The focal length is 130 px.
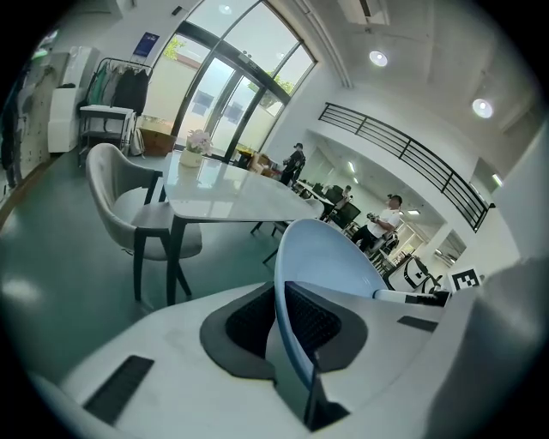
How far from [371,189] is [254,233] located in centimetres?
610.0

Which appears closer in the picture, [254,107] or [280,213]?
[280,213]

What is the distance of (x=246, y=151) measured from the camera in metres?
3.508

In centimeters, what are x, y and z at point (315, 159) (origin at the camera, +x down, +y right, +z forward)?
(-283.3, 182.8, 572.2)

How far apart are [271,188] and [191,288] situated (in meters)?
0.960

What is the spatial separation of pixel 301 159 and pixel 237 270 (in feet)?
11.586

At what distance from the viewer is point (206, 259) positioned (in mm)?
989

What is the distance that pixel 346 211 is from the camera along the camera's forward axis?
3200 mm

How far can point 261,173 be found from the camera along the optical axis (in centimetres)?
337.9

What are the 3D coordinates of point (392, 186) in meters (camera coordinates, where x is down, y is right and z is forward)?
(-1.172, 4.120, 3.646)

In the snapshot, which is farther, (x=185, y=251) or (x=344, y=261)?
(x=185, y=251)

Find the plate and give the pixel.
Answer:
[325,256]

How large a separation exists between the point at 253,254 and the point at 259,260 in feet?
0.299

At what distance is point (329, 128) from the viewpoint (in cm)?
370.0

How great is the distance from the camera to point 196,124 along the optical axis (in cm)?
231.3

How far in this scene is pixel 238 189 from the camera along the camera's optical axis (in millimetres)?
671

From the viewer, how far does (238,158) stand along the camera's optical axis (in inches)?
133.78

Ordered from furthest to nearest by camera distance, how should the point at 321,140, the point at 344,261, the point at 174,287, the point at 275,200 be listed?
1. the point at 321,140
2. the point at 275,200
3. the point at 174,287
4. the point at 344,261
